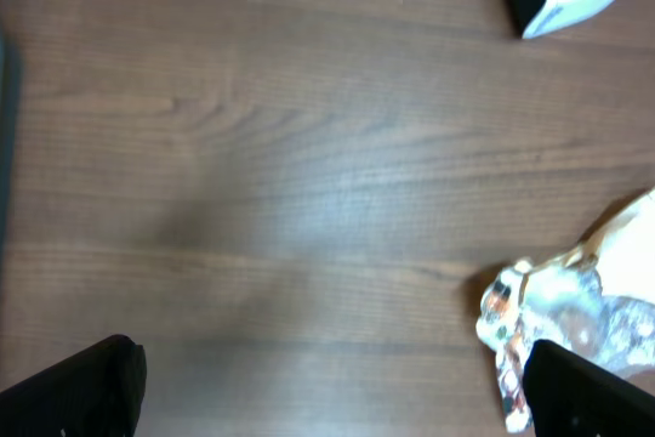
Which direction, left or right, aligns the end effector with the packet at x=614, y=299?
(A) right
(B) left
A
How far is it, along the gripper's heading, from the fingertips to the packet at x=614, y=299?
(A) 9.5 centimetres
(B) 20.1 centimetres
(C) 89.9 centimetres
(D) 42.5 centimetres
B
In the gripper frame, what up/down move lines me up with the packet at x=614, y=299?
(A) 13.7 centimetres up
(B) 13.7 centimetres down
B
